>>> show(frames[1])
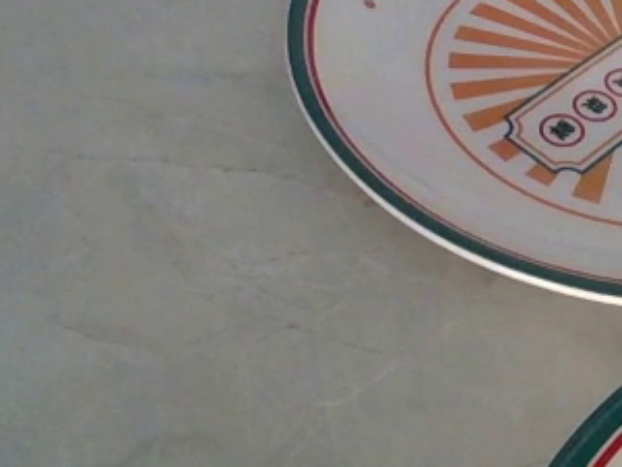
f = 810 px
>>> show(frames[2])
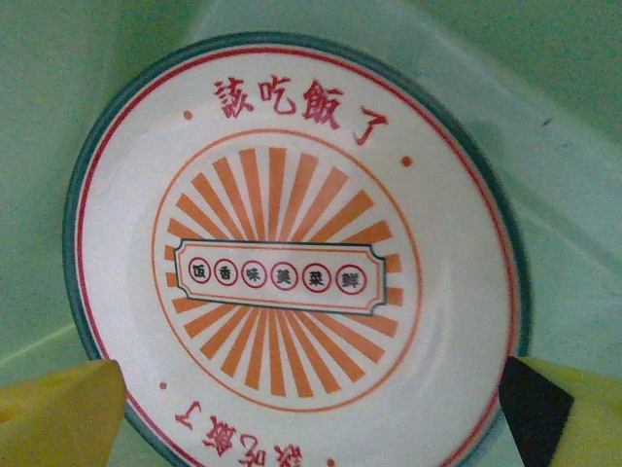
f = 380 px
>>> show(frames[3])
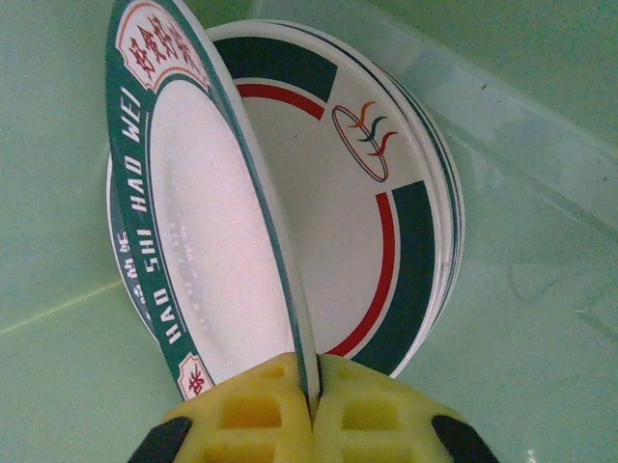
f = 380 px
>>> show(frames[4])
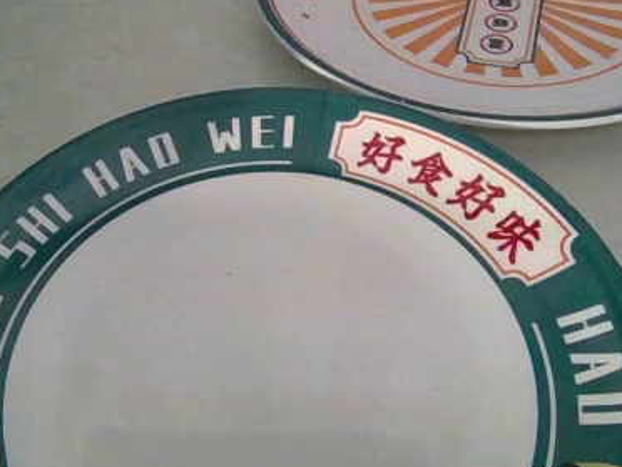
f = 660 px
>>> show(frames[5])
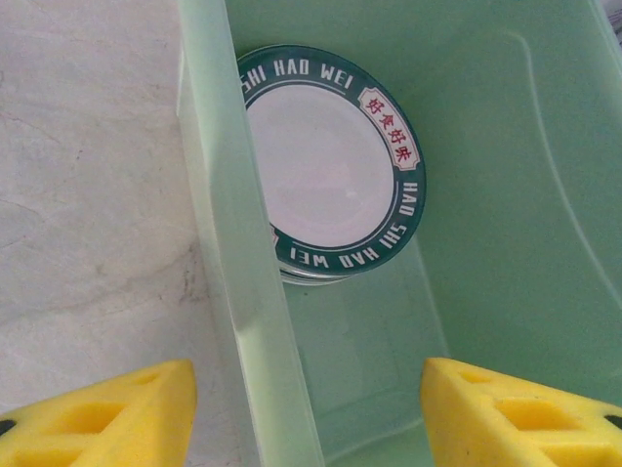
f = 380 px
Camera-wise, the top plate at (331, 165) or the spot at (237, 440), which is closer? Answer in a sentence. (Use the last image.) Comparing how far the top plate at (331, 165) and the spot at (237, 440) are from the camera, the nearer is the spot at (237, 440).
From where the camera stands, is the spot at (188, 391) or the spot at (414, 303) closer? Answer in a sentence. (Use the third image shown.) Of the spot at (188, 391) and the spot at (414, 303), the one in front from the camera's view is the spot at (414, 303).
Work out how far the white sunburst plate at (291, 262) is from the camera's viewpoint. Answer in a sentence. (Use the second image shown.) The distance from the camera to the white sunburst plate at (291, 262) is 14.3 centimeters.
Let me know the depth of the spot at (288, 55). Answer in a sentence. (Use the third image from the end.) The spot at (288, 55) has a depth from the camera of 14.3 centimeters.
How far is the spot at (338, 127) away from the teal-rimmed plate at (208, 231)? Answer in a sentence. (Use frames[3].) The distance of the spot at (338, 127) from the teal-rimmed plate at (208, 231) is about 7.4 centimeters.
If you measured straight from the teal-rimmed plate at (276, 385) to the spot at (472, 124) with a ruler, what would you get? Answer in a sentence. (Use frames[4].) The distance of the teal-rimmed plate at (276, 385) from the spot at (472, 124) is about 11.7 centimeters.
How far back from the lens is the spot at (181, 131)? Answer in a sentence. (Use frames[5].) The distance from the camera to the spot at (181, 131) is 30.5 centimeters.
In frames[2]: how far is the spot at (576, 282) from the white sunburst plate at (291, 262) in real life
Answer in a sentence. The white sunburst plate at (291, 262) and the spot at (576, 282) sit about 9.6 centimeters from each other.
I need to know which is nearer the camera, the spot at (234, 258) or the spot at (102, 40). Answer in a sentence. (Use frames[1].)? Of the spot at (234, 258) and the spot at (102, 40), the camera is closer to the spot at (234, 258).
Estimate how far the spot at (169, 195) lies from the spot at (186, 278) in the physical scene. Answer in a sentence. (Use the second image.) The actual distance between the spot at (186, 278) and the spot at (169, 195) is close to 3.5 centimeters.
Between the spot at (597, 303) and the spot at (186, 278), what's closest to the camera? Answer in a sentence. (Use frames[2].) Of the spot at (597, 303) and the spot at (186, 278), the one in front from the camera's view is the spot at (597, 303).
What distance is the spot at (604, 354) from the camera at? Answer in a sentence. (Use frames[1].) The distance from the camera to the spot at (604, 354) is 16.3 centimeters.
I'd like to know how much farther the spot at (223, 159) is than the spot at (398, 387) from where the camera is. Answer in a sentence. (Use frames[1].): The depth gap between the spot at (398, 387) and the farther spot at (223, 159) is 4.5 centimeters.
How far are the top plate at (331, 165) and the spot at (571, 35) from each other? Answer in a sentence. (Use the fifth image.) The top plate at (331, 165) and the spot at (571, 35) sit about 17.7 centimeters from each other.
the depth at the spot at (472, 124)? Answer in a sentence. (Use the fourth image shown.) The distance from the camera to the spot at (472, 124) is 23.2 centimeters.
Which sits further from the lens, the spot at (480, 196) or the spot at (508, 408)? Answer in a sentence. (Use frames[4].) Of the spot at (508, 408) and the spot at (480, 196), the camera is farther from the spot at (480, 196).
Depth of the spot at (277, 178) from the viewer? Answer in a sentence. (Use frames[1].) The distance between the lens and the spot at (277, 178) is 20.4 centimeters.
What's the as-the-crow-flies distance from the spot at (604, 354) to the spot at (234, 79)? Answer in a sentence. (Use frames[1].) Measured point to point, the spot at (604, 354) and the spot at (234, 79) are 12.5 centimeters apart.
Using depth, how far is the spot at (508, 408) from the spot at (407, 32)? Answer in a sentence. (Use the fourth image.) From the spot at (508, 408) to the spot at (407, 32) it is 15.1 centimeters.
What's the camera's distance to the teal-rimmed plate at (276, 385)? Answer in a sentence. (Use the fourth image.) The distance from the camera to the teal-rimmed plate at (276, 385) comes out to 17.0 centimeters.
